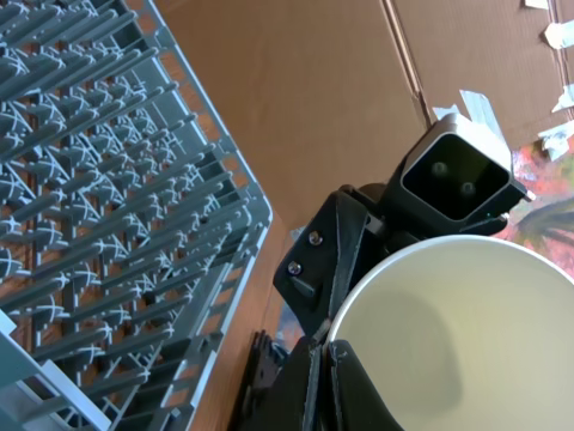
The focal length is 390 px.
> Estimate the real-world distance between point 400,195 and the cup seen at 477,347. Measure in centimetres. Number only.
9.0
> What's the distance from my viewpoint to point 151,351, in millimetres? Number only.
440
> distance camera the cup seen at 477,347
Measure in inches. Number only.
5.3
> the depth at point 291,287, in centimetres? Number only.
21.0
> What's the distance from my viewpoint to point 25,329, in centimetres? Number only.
35.3
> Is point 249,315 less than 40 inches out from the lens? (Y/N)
Y
